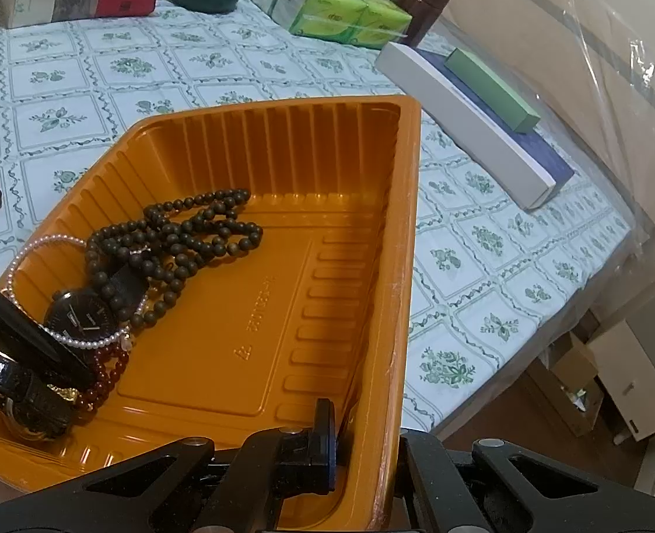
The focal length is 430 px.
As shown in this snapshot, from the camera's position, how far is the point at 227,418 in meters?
0.181

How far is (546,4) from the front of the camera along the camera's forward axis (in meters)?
1.265

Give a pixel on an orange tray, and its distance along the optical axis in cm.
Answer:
(283, 312), 22.2 cm

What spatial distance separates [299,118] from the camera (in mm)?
276

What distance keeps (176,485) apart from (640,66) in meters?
1.669

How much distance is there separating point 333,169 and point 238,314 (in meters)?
0.121

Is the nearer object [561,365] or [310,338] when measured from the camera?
[310,338]

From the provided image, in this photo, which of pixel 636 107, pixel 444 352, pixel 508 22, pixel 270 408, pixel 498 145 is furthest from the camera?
pixel 508 22

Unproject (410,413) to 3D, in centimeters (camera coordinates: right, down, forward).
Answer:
(5.8, 10.2, 28.8)

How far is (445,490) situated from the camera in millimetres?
67

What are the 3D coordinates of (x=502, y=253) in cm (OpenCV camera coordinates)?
(20.4, -1.8, 48.2)

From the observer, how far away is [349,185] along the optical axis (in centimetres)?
29.0

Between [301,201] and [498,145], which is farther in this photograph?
[498,145]

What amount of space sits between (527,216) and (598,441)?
1.053 m

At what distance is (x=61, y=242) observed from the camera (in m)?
0.216

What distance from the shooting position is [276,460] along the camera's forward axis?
0.083m

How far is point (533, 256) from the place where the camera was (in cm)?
50.7

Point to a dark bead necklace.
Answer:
[178,241]

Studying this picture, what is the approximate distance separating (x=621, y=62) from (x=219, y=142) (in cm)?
150.8
